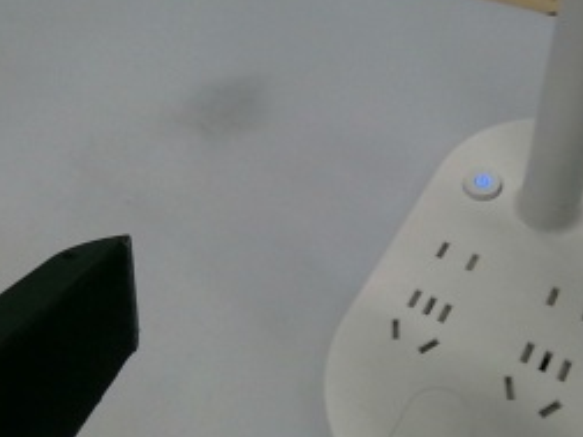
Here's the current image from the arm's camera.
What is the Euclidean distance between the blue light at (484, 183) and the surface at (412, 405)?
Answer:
0.095 m
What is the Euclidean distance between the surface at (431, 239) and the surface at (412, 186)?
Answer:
0.056 m
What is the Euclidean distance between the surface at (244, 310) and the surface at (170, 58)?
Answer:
0.210 m
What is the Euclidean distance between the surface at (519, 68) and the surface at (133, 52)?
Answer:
0.270 m
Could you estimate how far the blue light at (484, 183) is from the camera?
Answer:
0.206 m
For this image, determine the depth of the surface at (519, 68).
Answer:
0.272 m
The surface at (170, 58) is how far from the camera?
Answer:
0.363 m
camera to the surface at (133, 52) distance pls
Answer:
0.380 m
